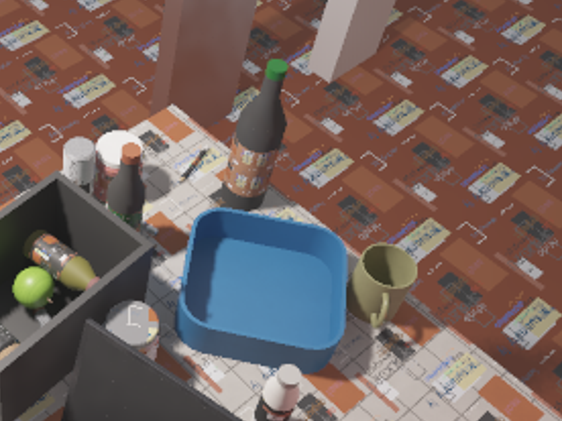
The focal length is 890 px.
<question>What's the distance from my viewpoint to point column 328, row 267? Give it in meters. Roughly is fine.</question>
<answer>1.5 m</answer>
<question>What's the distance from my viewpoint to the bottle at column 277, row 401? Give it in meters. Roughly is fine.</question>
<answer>1.2 m</answer>
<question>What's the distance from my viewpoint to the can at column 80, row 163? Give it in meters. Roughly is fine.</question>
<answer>1.4 m</answer>
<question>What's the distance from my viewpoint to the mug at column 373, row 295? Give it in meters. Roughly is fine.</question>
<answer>1.4 m</answer>
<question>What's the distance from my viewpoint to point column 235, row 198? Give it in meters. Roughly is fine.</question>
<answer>1.6 m</answer>
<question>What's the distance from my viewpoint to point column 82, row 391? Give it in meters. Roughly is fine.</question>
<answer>1.2 m</answer>
